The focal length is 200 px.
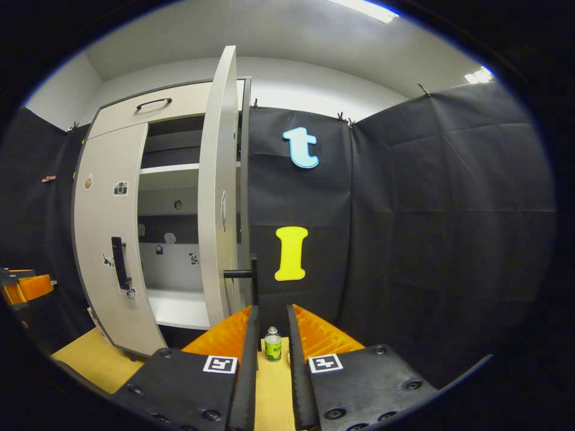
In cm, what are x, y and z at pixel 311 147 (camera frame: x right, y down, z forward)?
(13.9, -43.3, 101.4)

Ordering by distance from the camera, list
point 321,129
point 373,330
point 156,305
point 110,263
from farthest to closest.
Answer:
point 321,129, point 373,330, point 156,305, point 110,263

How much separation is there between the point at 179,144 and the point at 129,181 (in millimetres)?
309

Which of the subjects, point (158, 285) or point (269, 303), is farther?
point (269, 303)

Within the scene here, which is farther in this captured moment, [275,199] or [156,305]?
[275,199]

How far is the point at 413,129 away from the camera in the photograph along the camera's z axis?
2.270 feet

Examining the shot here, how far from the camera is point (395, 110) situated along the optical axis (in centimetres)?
77.3

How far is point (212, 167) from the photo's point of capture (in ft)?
0.511

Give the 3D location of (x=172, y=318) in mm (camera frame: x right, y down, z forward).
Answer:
(-311, 326, 387)

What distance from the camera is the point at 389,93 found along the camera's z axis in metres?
1.359

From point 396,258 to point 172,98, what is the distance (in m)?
1.096

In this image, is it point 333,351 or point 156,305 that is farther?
point 156,305

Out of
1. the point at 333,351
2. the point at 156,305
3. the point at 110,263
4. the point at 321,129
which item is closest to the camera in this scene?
the point at 333,351

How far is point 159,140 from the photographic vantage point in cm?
48.5

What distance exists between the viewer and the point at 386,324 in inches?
28.30

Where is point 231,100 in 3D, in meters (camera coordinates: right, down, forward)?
(-0.079, -0.197, 0.230)

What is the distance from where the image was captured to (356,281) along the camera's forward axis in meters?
0.966

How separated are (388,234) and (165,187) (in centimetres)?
98.0

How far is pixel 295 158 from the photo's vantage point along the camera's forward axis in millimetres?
972

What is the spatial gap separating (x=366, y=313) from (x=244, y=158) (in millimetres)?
1019

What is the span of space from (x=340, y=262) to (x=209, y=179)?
1011mm

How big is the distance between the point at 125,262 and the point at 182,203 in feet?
1.264

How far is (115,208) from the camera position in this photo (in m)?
0.312
